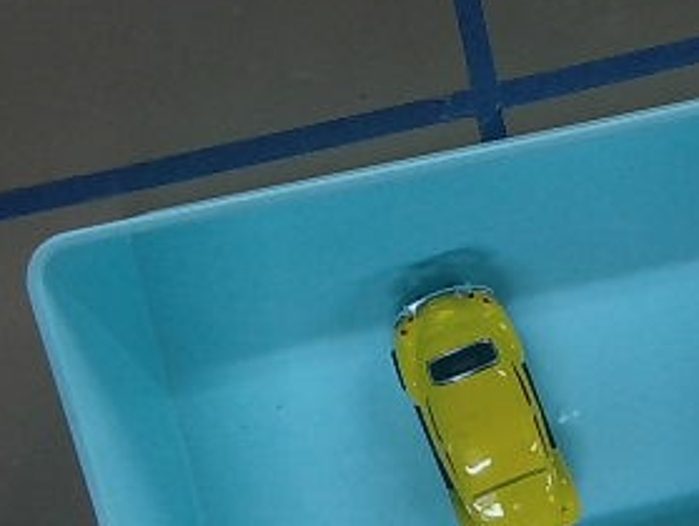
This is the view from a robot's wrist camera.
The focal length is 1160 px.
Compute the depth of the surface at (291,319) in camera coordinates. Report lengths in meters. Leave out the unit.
0.451
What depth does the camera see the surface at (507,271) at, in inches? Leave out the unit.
17.6
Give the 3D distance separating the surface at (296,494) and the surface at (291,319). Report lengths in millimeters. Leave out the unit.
72
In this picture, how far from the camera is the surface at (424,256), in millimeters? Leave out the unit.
446
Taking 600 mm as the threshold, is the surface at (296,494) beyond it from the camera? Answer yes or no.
No.
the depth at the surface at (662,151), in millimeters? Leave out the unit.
438
